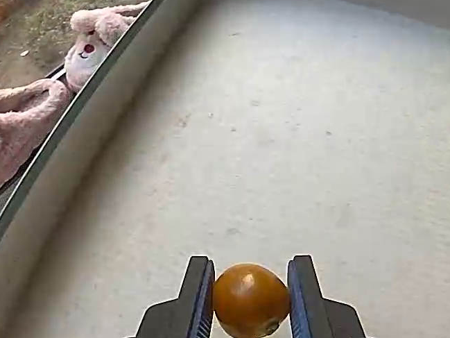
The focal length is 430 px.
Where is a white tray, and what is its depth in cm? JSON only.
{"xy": [351, 129], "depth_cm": 19.0}
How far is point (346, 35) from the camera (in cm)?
22.9
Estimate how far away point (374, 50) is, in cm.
22.2
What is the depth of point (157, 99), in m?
0.20
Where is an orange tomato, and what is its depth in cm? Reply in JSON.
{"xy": [251, 300], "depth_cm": 10.7}
